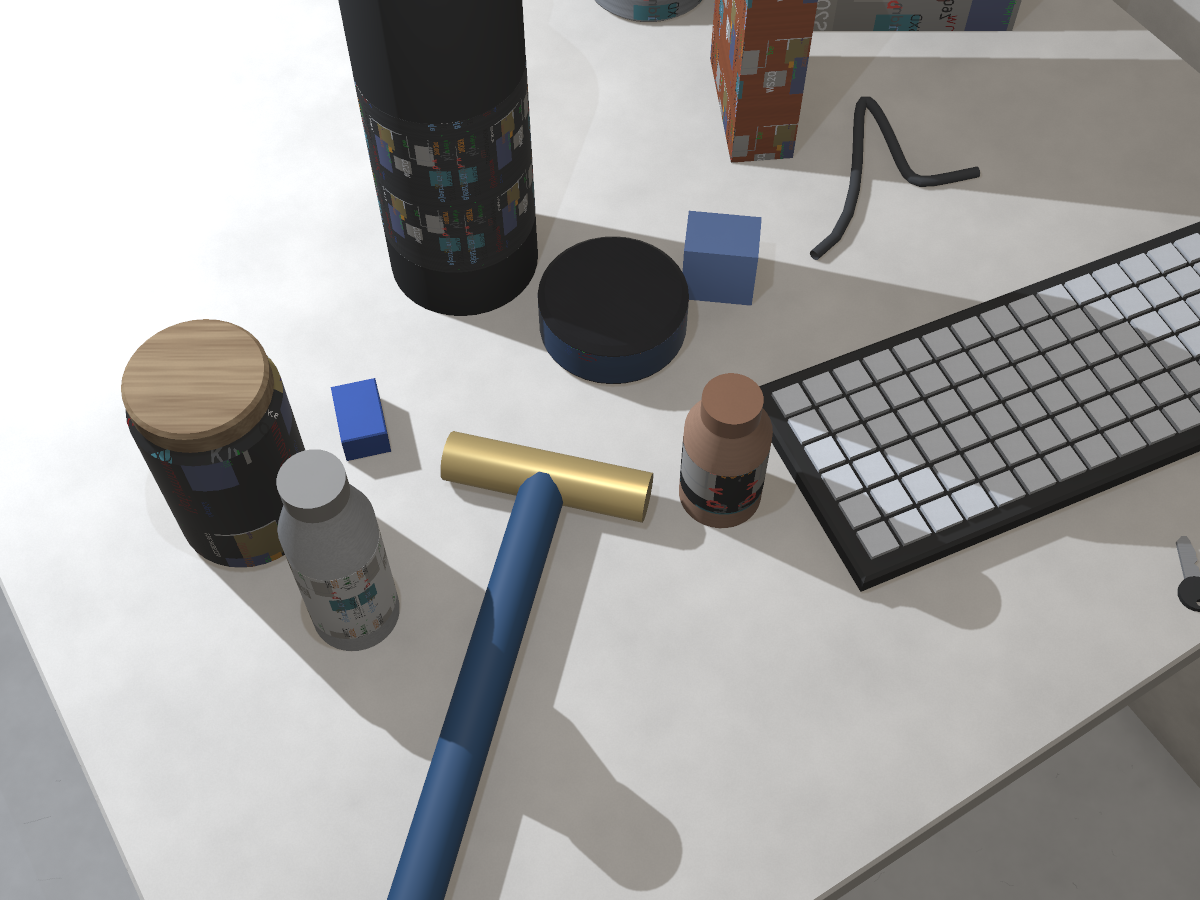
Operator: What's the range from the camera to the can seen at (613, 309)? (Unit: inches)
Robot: Its depth is about 31.2 inches.
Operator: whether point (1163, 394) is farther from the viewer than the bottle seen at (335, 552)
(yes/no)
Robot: Yes
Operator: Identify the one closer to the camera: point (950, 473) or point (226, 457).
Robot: That's point (226, 457).
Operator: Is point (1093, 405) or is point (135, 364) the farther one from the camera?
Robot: The farther one is point (1093, 405).
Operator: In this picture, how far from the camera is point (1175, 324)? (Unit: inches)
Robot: Looks like 31.8 inches.
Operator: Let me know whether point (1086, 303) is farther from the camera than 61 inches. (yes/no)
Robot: No
